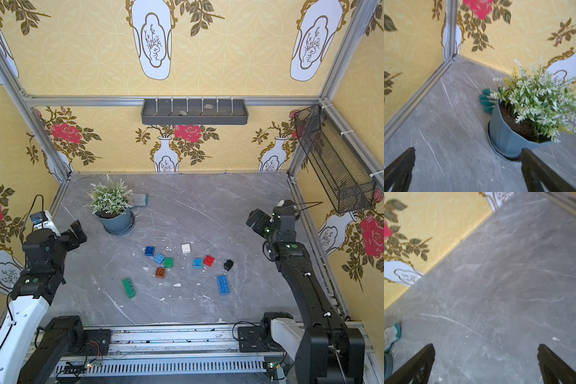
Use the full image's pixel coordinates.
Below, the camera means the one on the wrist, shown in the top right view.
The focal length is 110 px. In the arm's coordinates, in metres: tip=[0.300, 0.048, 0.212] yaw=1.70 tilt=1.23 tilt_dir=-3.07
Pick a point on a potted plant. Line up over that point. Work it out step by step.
Potted plant: pixel (504, 133)
Where the gripper would land: (451, 182)
Error right in the picture: about 0.097 m
Error up in the picture: about 0.069 m
Picture right, in the arm's axes = (cos(yaw), sin(yaw)) = (cos(1.70), sin(1.70)) = (-0.129, 0.992)
Picture up, in the arm's axes = (-sin(yaw), cos(yaw)) = (-0.992, -0.129)
Move = error right * picture right + error up * picture up = 0.097 * (-0.129, 0.992) + 0.069 * (-0.992, -0.129) = (-0.081, 0.087) m
Target = tip + move = (0.300, 0.048) + (-0.081, 0.087) = (0.219, 0.135) m
Length of the move = sqrt((-0.081)^2 + 0.087^2) = 0.119 m
Lined up already (within 0.02 m)? 0.119 >= 0.02, so no
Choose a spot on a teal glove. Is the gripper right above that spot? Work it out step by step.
Teal glove: pixel (486, 101)
Where the gripper would land: (451, 182)
Error right in the picture: about 0.102 m
Error up in the picture: about 0.215 m
Picture right, in the arm's axes = (cos(yaw), sin(yaw)) = (cos(1.70), sin(1.70)) = (-0.129, 0.992)
Picture up, in the arm's axes = (-sin(yaw), cos(yaw)) = (-0.992, -0.129)
Move = error right * picture right + error up * picture up = 0.102 * (-0.129, 0.992) + 0.215 * (-0.992, -0.129) = (-0.226, 0.073) m
Target = tip + move = (0.300, 0.048) + (-0.226, 0.073) = (0.074, 0.121) m
Length of the move = sqrt((-0.226)^2 + 0.073^2) = 0.237 m
Lined up (within 0.02 m)? 0.237 >= 0.02, so no
